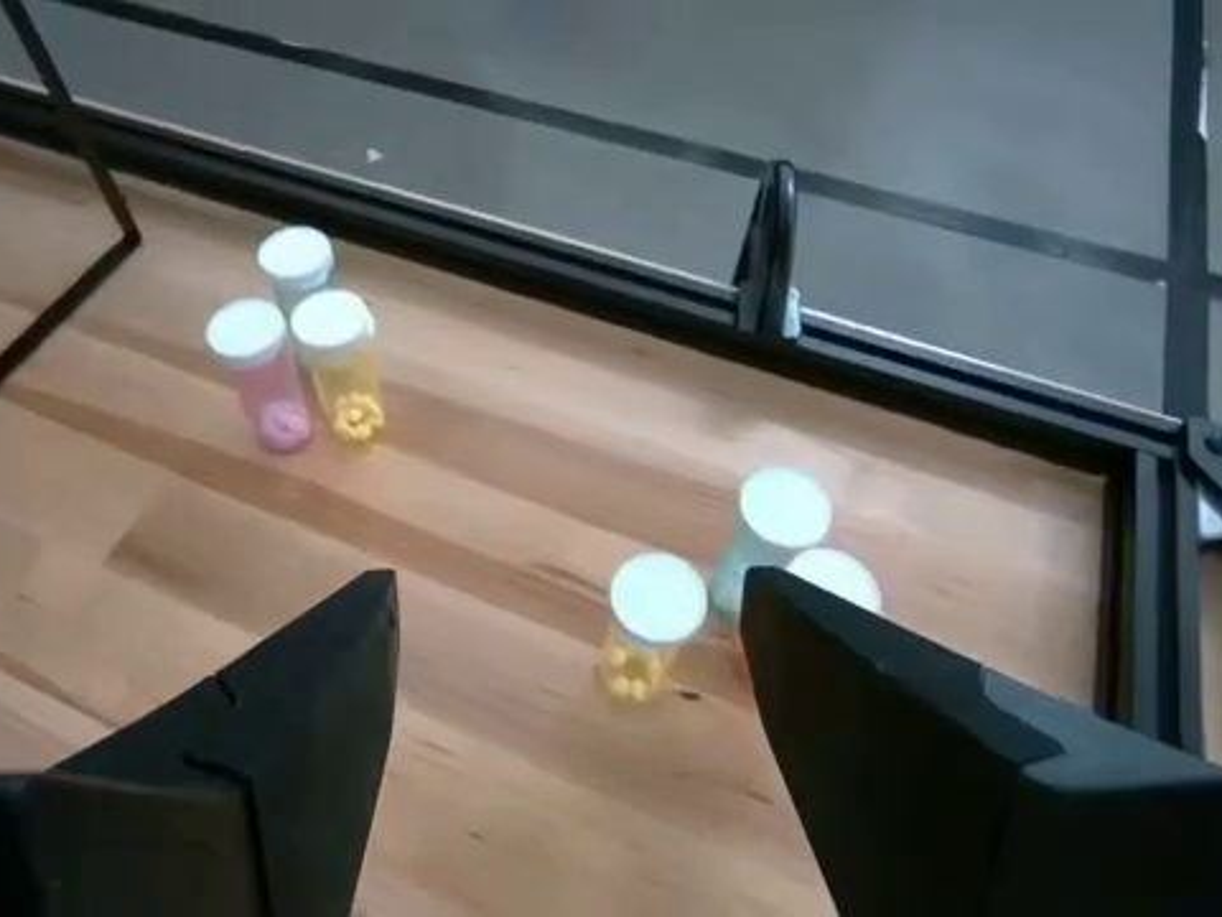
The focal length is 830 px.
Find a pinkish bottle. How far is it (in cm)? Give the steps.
Location: (248, 334)
Edges: (237, 390), (294, 362)
Size in pixels = √((294 − 237)² + (390 − 362)²) = 64 px
True size ≈ 2.3 cm
Distance = focal length × true size / size in pixels = 830 × 2.3 / 64 = 29.8 cm
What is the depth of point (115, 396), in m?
0.339
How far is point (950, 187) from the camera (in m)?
1.671
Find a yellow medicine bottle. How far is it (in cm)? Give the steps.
Location: (332, 322)
Edges: (310, 376), (371, 359)
Size in pixels = √((371 − 310)² + (376 − 359)²) = 63 px
True size ≈ 2.2 cm
Distance = focal length × true size / size in pixels = 830 × 2.2 / 63 = 29.0 cm
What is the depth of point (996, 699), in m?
0.068
